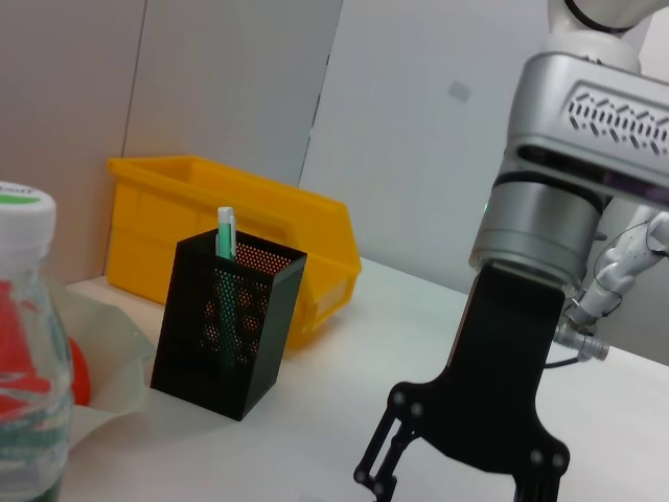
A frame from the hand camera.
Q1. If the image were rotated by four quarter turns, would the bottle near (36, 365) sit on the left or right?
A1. Left.

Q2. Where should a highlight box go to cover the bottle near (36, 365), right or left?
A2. Left.

